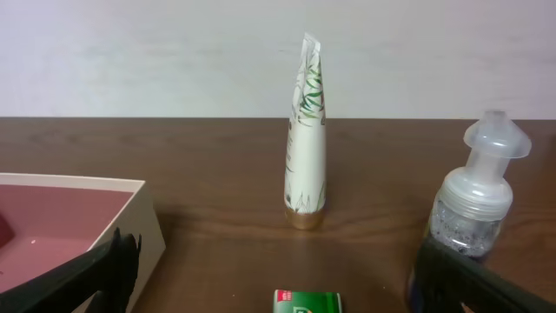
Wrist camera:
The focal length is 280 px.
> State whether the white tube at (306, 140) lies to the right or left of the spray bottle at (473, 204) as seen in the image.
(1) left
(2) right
(1) left
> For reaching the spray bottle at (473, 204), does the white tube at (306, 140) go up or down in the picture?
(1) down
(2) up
(1) down
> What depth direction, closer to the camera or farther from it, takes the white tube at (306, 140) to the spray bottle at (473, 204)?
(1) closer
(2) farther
(1) closer
